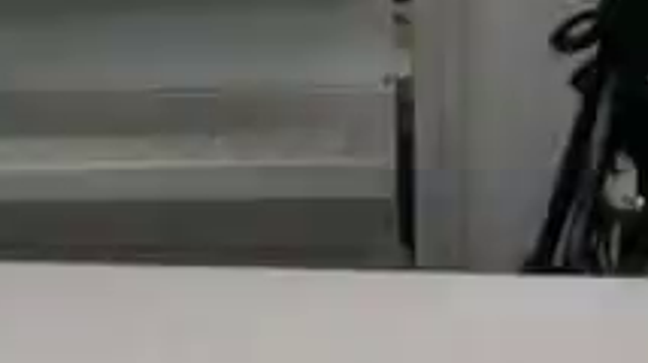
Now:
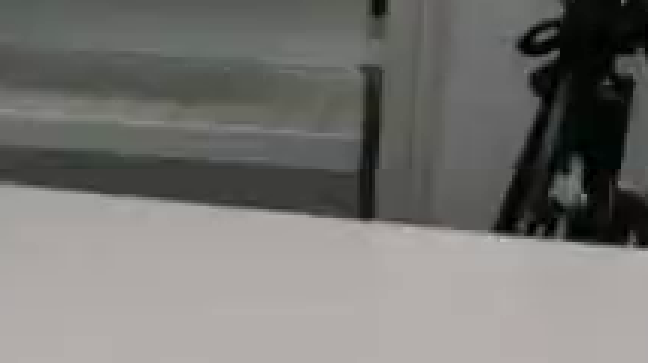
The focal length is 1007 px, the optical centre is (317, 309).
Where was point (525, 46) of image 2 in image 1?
[560, 41]
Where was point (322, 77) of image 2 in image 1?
[347, 96]
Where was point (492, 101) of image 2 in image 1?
[529, 103]
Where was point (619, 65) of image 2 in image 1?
out of view
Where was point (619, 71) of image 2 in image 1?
out of view
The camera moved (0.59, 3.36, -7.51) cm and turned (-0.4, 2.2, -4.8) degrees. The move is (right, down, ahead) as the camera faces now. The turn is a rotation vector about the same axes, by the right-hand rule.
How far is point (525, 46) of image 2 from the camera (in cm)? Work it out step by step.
In image 1: (560, 41)
Lens distortion: small
With the camera's turn undone = (560, 41) rotated by (0.4, -2.2, 4.8) degrees = (542, 55)
Parallax in x = 542 - 525 = 17 px
Pixels from centre = 542 - 317 = 225 px
Depth = (focal length × move right - pixels from centre × move ahead) / parallax = (1007 × 0.59 - 225 × (-7.51)) / 17 = (594.13 - (-1689.75)) / 17 = 2283.88 / 17 = 134.3 cm
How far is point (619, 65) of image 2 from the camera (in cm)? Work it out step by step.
In image 1: out of view, so can't triangulate
Depth by eye ≈ 107.3 cm
